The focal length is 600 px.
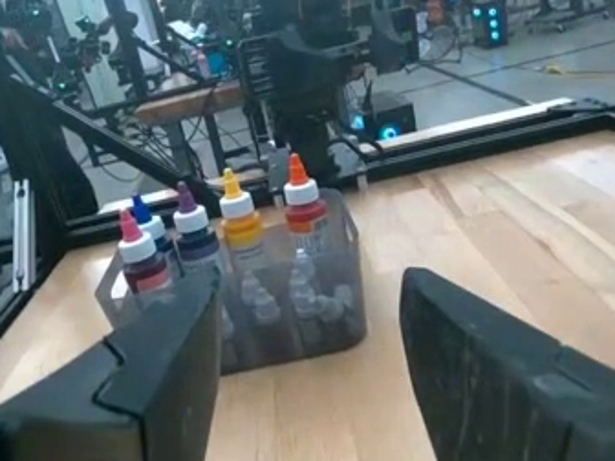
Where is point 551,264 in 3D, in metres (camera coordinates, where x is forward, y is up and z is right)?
(0.492, -0.026, 0.193)

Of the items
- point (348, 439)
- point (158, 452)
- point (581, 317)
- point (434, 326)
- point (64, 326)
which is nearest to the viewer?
point (158, 452)

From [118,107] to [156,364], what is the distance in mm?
2176

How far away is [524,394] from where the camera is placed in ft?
0.230

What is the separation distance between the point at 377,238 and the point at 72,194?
17.98 inches

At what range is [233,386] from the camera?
16.85 inches

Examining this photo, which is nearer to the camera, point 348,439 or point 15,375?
point 348,439

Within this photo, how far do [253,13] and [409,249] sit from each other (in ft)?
0.947

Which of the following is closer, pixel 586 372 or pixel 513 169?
pixel 586 372

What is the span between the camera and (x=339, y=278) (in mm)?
441

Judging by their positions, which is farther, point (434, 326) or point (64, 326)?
point (64, 326)

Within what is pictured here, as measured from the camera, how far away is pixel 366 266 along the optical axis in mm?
561

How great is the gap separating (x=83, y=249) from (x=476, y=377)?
76.2 cm

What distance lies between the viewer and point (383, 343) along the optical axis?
44.2 centimetres

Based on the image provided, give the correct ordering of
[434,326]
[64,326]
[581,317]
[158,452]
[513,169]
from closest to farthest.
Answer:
[158,452] < [434,326] < [581,317] < [64,326] < [513,169]

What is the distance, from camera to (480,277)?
1.631 ft

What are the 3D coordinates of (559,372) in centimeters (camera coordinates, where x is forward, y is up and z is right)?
(7.1, -1.6, 2.9)

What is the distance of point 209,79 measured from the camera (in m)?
2.102

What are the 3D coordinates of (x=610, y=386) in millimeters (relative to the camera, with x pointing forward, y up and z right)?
(69, -17, 33)

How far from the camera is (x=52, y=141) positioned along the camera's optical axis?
2.493ft

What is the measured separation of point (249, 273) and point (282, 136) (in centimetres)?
33.4

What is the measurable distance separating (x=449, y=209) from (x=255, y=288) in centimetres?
27.4

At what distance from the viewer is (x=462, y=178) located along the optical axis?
71.0cm
